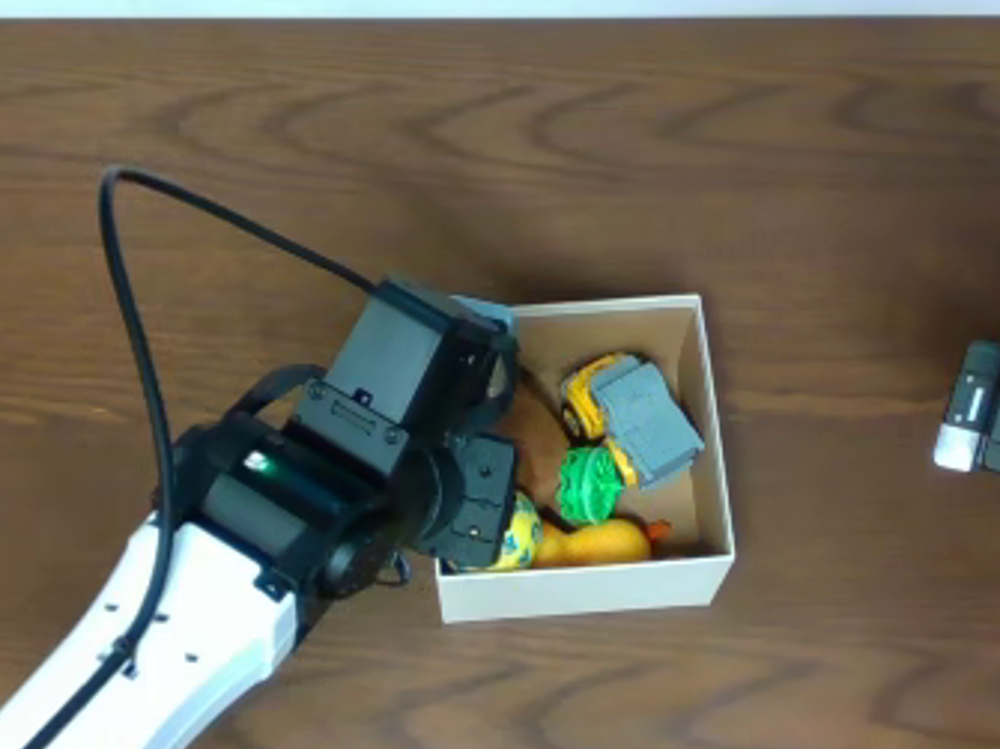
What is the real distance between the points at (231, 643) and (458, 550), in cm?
21.5
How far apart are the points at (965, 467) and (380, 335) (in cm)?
34.9
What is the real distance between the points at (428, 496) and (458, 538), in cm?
5.7
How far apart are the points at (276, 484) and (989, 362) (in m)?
0.408
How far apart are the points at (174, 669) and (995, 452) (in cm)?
44.2
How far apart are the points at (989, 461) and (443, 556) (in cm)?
28.2
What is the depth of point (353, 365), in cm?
55.0
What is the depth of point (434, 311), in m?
0.541
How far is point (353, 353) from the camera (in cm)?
54.9
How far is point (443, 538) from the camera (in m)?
0.675
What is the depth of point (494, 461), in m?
0.664
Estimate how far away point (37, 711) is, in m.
0.448
